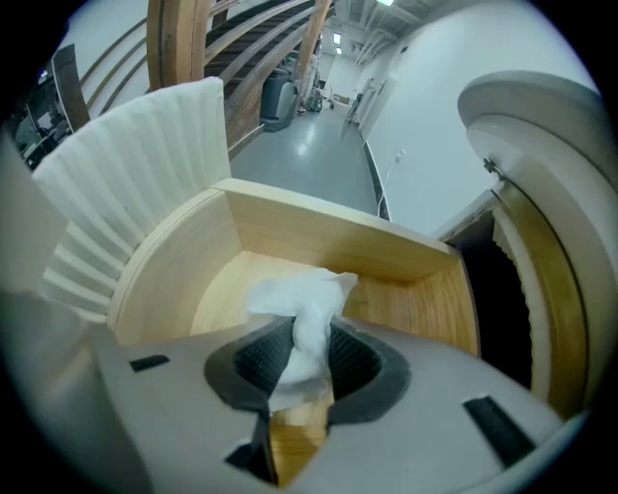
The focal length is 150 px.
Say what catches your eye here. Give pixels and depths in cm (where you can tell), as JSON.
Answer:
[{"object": "open drawer", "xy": [319, 235], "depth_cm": 13.3}, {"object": "crumpled white tissue", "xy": [304, 298]}]

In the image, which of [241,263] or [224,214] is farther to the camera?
[241,263]

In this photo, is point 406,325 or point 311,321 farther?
point 406,325

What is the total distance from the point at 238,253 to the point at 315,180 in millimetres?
1122

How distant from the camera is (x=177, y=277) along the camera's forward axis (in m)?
0.10

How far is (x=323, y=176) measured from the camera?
121.1cm

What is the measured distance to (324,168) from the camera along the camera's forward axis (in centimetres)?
128.2

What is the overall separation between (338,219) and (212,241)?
114 mm

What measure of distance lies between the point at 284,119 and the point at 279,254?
1940 millimetres

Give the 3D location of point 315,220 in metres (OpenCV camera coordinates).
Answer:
(0.006, -0.020, 0.117)

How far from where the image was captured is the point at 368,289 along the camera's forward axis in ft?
0.60

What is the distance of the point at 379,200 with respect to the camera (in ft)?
3.81

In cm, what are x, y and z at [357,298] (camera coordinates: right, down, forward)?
(6.3, 6.8, 17.5)

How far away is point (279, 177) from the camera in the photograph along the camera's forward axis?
106.3 cm

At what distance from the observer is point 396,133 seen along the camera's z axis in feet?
3.54

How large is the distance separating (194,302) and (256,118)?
1658mm

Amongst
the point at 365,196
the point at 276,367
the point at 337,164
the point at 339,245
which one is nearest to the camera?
the point at 276,367

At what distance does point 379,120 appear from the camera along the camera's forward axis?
4.928 feet
